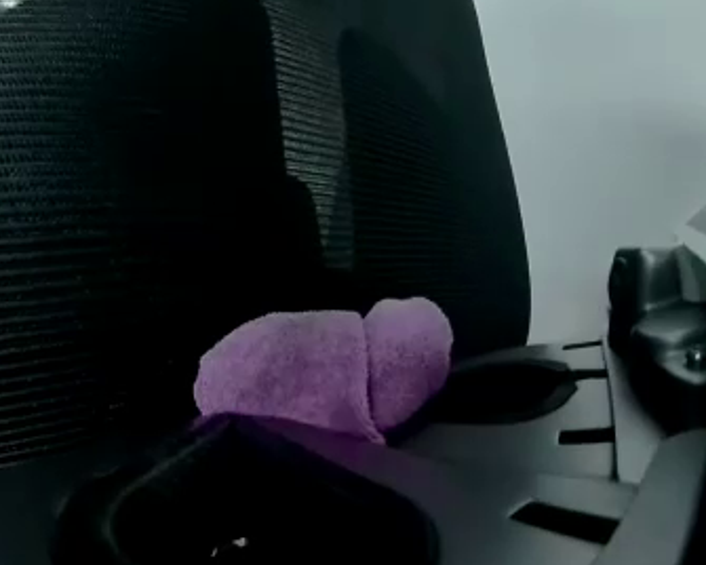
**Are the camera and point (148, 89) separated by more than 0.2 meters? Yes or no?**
No

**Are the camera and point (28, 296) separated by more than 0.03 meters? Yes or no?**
Yes

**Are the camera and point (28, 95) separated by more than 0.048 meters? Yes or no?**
Yes

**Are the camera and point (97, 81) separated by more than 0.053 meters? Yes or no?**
Yes

